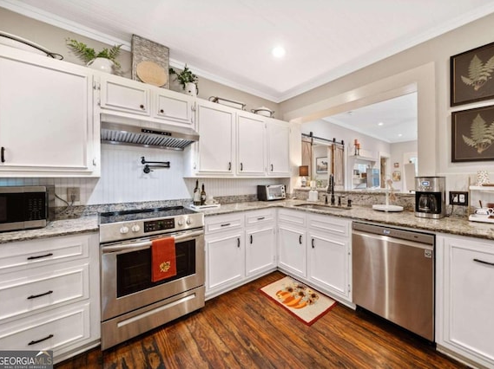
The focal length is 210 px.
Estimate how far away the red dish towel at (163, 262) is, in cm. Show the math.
Edges: (163, 237), (164, 280)
True size ~ 37.5 cm
Apparent size = sqrt((164 - 163)**2 + (280 - 237)**2) = 43 px
Depth = focal length * true size / apparent size = 210 * 37.5 / 43 = 183.1 cm
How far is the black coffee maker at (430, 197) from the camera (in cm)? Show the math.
Edges: (430, 176), (430, 218)
True size ~ 38.9 cm
Apparent size = 218 - 176 = 42 px
Depth = focal length * true size / apparent size = 210 * 38.9 / 42 = 194.5 cm
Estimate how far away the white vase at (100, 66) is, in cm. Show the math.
Edges: (86, 63), (113, 70)
True size ~ 26.0 cm
Apparent size = sqrt((113 - 86)**2 + (70 - 63)**2) = 28 px
Depth = focal length * true size / apparent size = 210 * 26.0 / 28 = 195.0 cm
